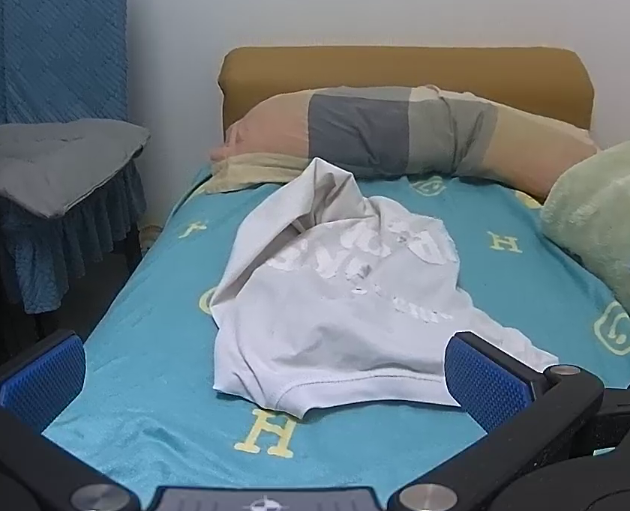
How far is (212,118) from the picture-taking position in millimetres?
1319

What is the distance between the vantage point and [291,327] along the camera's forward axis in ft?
1.429

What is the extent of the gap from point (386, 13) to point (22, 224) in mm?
894

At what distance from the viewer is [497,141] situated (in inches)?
33.60

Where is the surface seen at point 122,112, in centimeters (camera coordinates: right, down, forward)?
(-40.9, -30.2, 111.7)

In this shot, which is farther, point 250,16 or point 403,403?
point 250,16

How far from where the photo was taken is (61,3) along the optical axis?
1.055 metres

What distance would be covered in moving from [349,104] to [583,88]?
0.602 meters

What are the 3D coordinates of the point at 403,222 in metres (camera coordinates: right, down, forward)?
(0.096, -0.034, 0.597)

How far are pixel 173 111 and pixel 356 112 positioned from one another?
2.029 ft

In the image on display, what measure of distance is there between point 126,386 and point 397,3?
106.2cm

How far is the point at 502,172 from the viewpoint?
0.852m

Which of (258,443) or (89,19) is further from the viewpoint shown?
(89,19)

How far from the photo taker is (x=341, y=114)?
34.63 inches

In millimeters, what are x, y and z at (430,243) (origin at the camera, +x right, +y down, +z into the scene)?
(114, -10, 546)

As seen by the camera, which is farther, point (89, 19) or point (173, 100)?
point (173, 100)

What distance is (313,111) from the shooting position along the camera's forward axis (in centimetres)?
88.6

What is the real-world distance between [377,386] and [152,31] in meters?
1.146

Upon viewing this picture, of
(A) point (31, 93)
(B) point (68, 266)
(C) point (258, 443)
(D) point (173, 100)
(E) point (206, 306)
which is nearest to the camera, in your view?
(C) point (258, 443)

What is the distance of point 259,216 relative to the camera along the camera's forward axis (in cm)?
58.3

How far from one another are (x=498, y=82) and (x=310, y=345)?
2.974ft

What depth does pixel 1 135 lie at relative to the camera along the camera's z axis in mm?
1017

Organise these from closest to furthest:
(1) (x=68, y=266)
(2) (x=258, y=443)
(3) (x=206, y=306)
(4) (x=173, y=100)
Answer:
(2) (x=258, y=443) → (3) (x=206, y=306) → (1) (x=68, y=266) → (4) (x=173, y=100)
